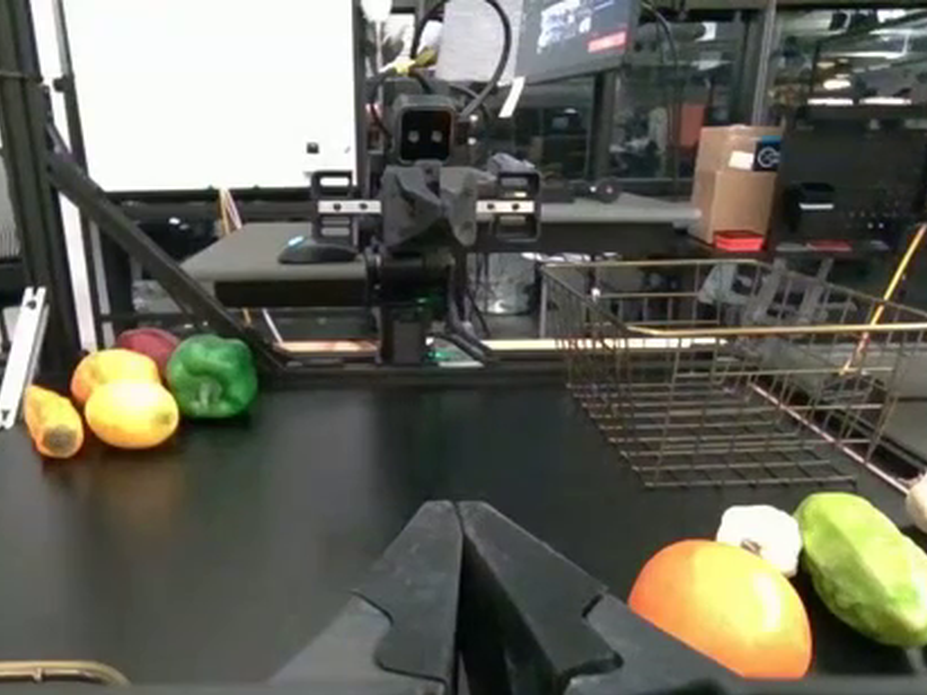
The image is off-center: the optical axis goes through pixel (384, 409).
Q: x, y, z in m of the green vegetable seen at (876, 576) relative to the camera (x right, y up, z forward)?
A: (0.232, -0.082, 0.351)
